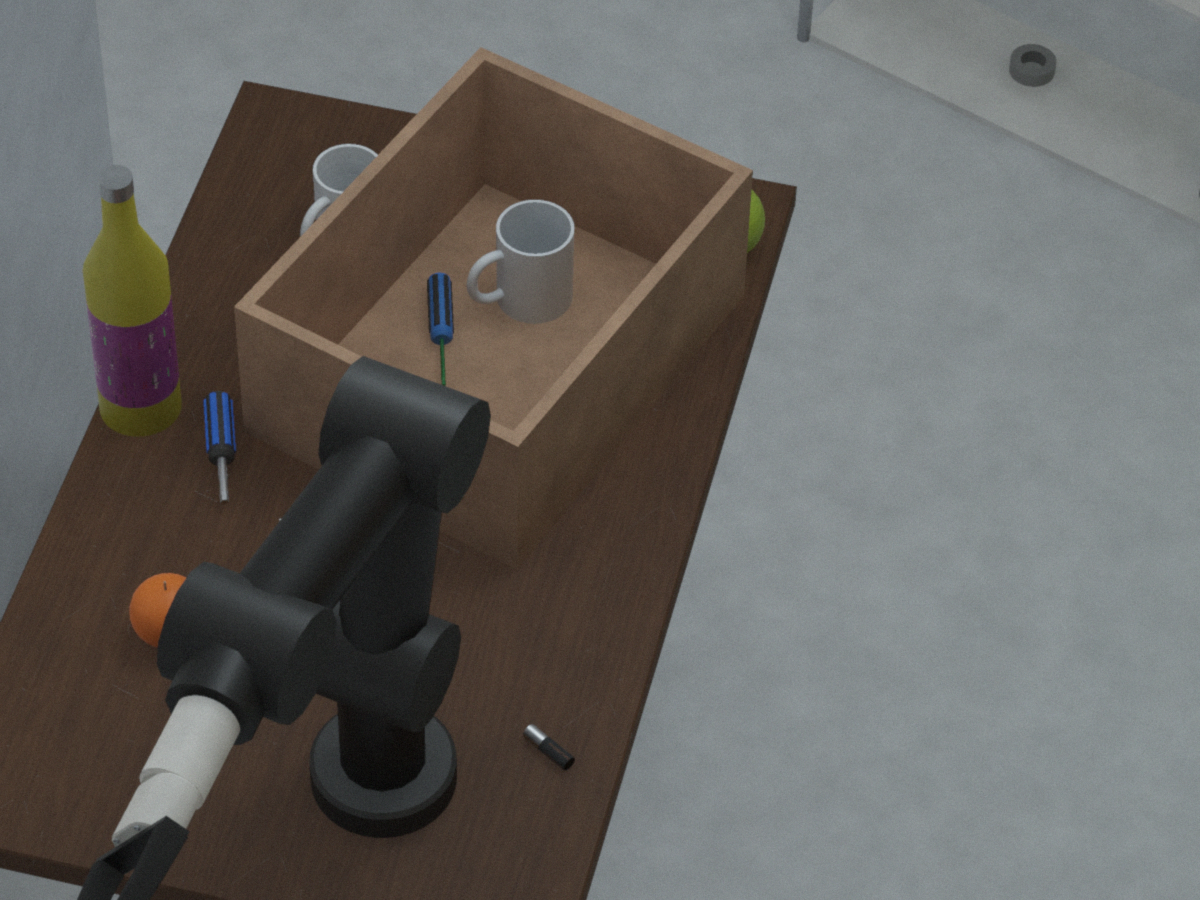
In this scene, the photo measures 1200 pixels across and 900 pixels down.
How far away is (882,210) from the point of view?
14.926ft

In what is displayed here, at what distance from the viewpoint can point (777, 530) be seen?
13.839 ft

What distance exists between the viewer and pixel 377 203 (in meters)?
3.451

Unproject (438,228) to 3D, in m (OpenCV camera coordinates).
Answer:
(-0.156, -0.214, 3.598)

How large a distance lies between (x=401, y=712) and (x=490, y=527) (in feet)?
1.131

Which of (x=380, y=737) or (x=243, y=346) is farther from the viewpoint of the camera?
(x=243, y=346)

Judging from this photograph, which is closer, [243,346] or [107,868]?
[107,868]

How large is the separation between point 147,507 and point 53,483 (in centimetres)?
56.5

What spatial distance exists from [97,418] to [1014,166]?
154.8 centimetres

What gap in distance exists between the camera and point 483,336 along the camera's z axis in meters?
3.520

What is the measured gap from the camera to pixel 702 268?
3.430m

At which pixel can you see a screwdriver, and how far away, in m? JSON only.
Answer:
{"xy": [220, 436], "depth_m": 3.403}

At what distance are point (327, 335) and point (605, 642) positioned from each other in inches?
16.69

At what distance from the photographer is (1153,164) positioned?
4.595 meters

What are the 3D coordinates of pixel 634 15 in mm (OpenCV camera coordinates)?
(44, -556, 4766)

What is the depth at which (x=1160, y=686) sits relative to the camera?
408.6cm

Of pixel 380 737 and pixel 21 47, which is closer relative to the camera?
pixel 380 737

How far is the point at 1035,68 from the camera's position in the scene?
4702mm
